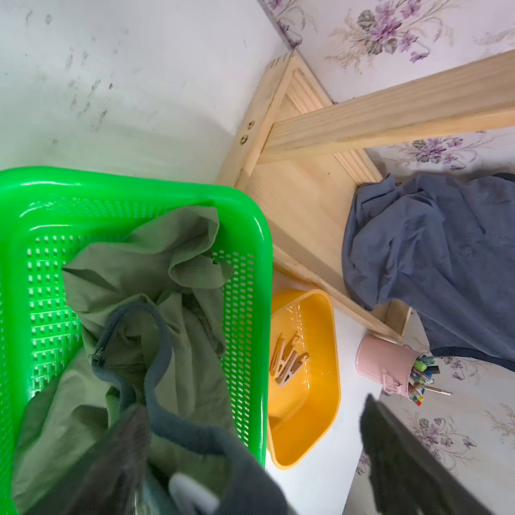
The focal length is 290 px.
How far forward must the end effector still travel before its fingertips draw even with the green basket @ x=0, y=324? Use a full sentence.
Depth-wise, along the approach, the green basket @ x=0, y=324 lies in front of the fingers by 12.6 centimetres.

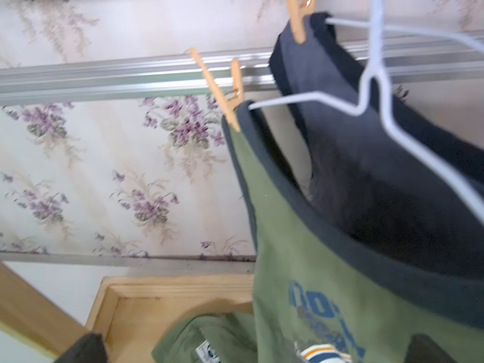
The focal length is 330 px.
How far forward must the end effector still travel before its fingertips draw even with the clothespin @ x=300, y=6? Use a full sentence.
Depth-wise, along the approach, the clothespin @ x=300, y=6 lies in front of the fingers by 24.7 centimetres.

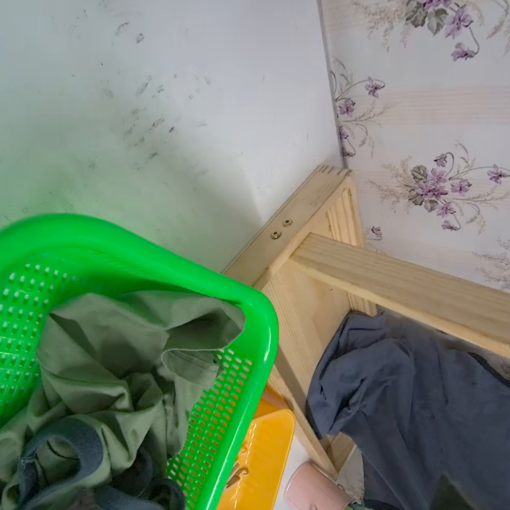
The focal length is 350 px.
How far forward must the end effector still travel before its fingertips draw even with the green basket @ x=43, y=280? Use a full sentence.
Depth-wise, along the approach, the green basket @ x=43, y=280 lies in front of the fingers by 18.7 centimetres.

